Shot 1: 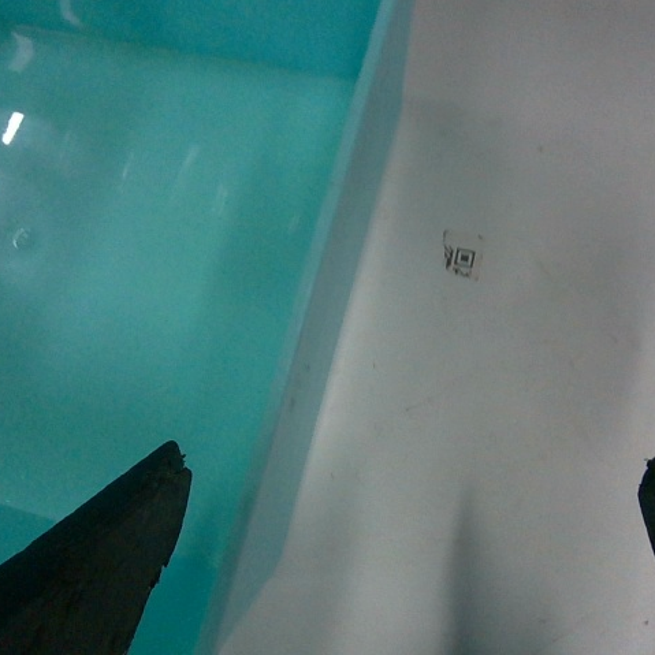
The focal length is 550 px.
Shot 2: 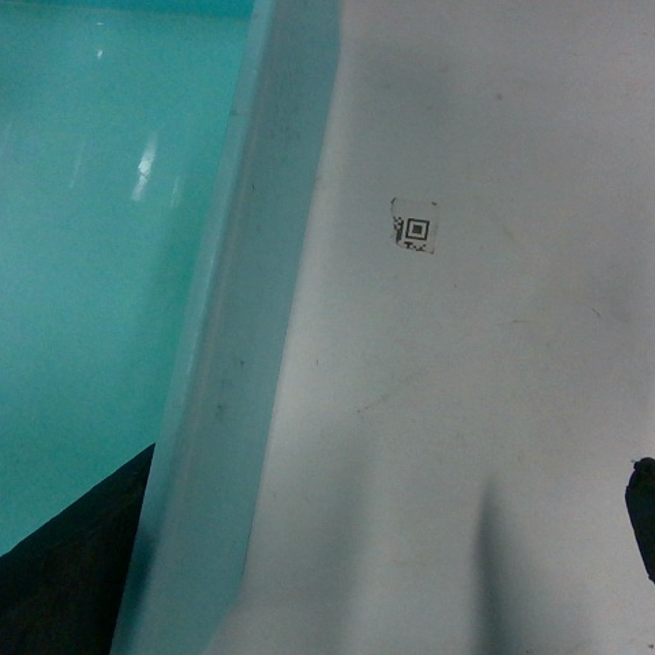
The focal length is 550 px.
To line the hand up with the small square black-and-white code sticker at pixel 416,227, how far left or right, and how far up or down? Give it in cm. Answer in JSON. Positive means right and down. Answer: {"right_cm": 1.1, "down_cm": -0.9}
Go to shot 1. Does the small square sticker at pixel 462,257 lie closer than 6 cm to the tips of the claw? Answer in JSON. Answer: {"answer": false}
